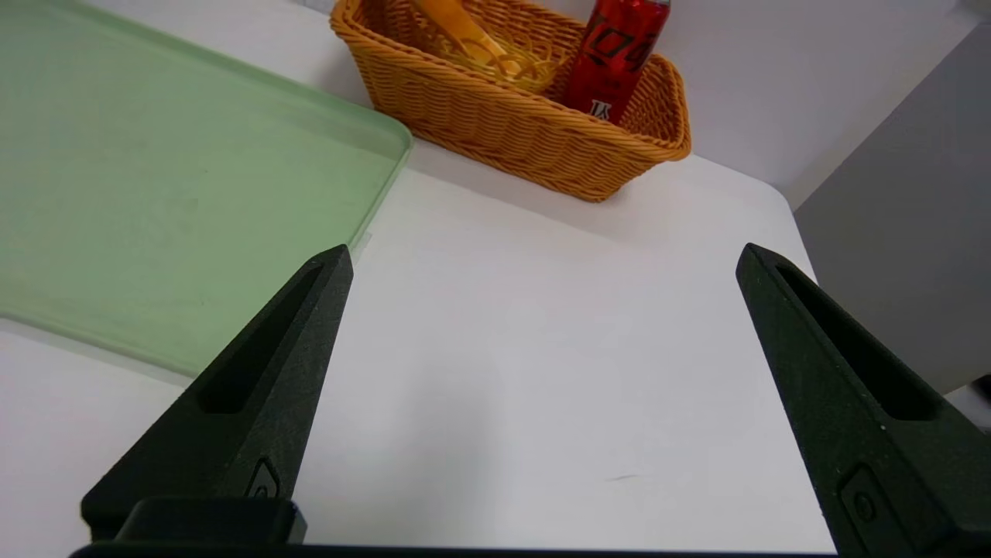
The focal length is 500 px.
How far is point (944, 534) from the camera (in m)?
0.06
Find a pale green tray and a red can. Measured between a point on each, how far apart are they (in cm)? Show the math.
Pale green tray: at (155, 193), depth ~ 31.7 cm
Red can: at (616, 53), depth ~ 38.9 cm
Offset in the image plane ~ 33.3 cm
Depth offset = 38.9 - 31.7 = 7.2 cm
Distance = sqrt(offset in the image plane**2 + depth offset**2) = sqrt(33.3**2 + 7.2**2) = 34.1 cm
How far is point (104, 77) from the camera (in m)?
0.37
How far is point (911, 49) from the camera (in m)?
0.47
